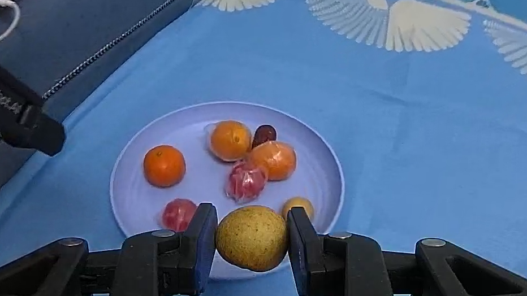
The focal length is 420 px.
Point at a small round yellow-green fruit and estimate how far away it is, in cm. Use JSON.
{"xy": [251, 236], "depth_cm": 12.7}
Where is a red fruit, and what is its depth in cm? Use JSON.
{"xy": [248, 180], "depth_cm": 34.6}
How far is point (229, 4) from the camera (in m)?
0.65
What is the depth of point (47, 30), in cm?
39.0
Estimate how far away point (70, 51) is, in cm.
42.8
